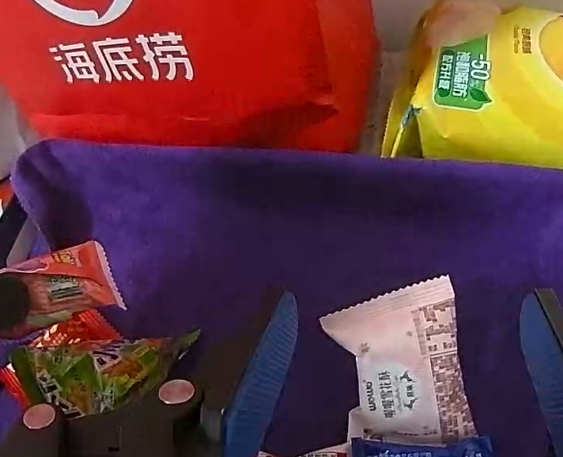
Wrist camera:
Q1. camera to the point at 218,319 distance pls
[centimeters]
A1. 23.2 cm.

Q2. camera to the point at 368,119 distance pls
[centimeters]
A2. 27.5 cm.

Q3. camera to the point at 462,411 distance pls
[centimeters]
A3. 17.3 cm.

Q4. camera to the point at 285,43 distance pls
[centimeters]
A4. 19.0 cm.

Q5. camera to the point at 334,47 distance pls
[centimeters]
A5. 20.5 cm.

